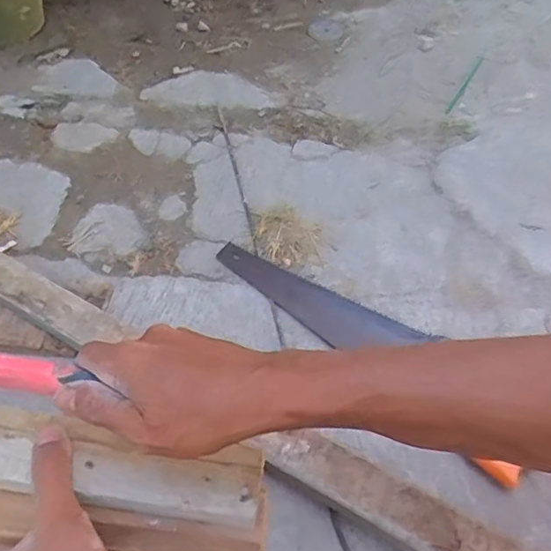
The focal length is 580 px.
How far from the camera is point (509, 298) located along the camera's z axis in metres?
0.822

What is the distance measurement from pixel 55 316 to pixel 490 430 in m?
0.580

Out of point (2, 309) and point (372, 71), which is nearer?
point (2, 309)

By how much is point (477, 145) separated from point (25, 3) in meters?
0.918

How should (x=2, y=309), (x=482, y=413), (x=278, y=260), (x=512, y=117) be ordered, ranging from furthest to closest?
(x=512, y=117) → (x=278, y=260) → (x=2, y=309) → (x=482, y=413)

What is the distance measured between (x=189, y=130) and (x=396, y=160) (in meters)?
0.377

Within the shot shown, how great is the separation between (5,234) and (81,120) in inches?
10.83

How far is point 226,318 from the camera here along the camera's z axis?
819 mm

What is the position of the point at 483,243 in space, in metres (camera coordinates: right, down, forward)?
(0.322, -0.051, 0.883)

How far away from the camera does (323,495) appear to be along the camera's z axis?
64.3 centimetres

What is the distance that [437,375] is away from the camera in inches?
13.69

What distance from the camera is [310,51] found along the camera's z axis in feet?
3.989

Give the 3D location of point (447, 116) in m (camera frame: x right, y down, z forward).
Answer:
(0.333, -0.309, 1.084)

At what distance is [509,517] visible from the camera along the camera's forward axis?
65.7cm

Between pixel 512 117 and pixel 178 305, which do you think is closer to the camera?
pixel 178 305

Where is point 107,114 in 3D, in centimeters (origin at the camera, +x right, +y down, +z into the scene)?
(-30.5, -29.6, 103.2)

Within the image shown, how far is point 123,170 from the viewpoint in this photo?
0.955m

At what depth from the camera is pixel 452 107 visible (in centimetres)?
110.3

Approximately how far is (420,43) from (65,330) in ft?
3.064

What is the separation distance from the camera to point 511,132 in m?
1.051

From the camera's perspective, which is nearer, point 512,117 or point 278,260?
point 278,260

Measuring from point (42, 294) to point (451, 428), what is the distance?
23.55 inches

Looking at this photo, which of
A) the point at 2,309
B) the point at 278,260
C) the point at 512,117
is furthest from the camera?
the point at 512,117
